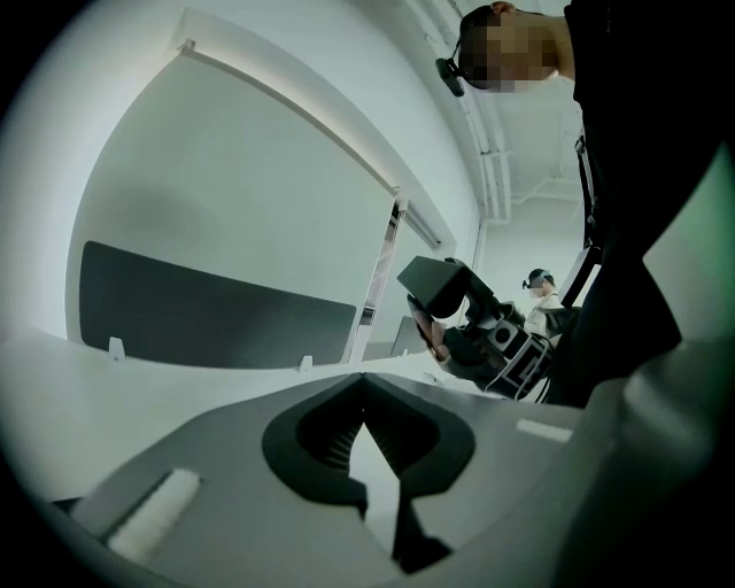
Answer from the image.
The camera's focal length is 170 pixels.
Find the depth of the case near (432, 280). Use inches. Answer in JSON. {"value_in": 7.1}
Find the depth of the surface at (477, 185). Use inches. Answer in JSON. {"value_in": 80.8}
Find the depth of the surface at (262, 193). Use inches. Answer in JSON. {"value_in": 20.3}
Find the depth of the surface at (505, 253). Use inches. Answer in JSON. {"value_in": 96.0}
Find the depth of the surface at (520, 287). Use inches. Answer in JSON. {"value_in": 87.0}
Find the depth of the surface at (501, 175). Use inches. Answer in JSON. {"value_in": 69.1}
